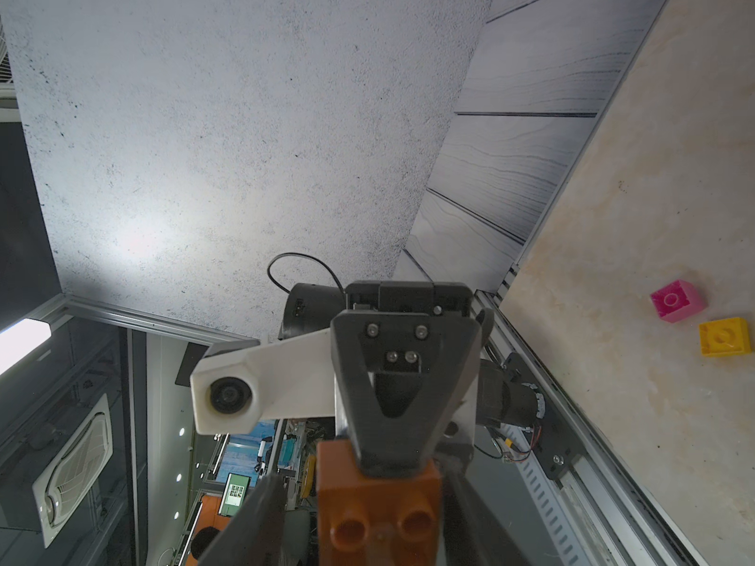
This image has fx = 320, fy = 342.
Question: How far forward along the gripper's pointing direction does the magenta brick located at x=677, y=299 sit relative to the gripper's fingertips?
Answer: The forward distance from the fingertips along the gripper's pointing direction to the magenta brick located at x=677, y=299 is 9.6 in.

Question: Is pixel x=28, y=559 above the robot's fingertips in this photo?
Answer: No.

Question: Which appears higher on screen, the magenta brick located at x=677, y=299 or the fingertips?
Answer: In the image, the magenta brick located at x=677, y=299 appears higher than the fingertips.

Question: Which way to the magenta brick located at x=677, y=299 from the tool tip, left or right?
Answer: In this image, the magenta brick located at x=677, y=299 sits on the gripper's right.

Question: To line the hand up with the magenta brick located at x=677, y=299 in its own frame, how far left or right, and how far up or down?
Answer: To center the magenta brick located at x=677, y=299 on the tool axis, the gripper moves 13.1 in right and 2.5 in down.

